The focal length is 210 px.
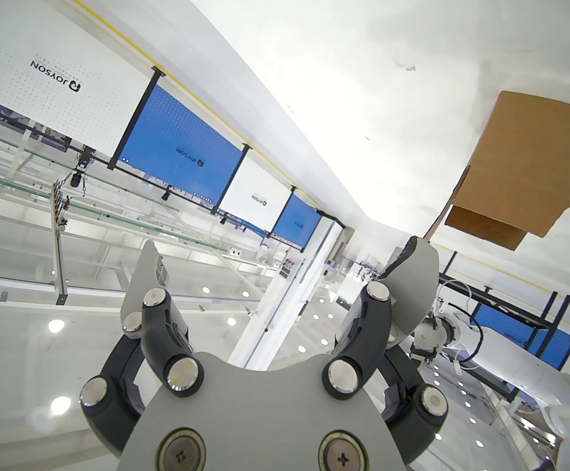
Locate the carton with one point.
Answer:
(512,173)

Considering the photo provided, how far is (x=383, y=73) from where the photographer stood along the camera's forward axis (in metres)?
0.226

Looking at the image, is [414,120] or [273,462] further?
[414,120]

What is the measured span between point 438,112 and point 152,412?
0.347m

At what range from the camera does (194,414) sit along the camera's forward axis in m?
0.051

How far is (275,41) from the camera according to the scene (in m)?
0.260

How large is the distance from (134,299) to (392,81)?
31.4 cm

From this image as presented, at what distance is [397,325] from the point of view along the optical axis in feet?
0.265

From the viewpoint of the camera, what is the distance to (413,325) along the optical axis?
0.079 m

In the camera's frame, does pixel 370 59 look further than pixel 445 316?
No

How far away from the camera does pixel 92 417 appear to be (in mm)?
57

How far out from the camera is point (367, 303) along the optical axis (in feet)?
0.255

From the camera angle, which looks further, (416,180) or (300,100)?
(416,180)

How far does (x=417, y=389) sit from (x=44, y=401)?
435.7 cm

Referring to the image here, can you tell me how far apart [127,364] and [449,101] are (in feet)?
1.112

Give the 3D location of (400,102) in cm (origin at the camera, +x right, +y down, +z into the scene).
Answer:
(16.4, -16.0, 25.3)

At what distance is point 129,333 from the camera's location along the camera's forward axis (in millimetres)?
79

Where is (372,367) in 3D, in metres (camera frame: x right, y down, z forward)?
(0.031, 0.041, 0.061)
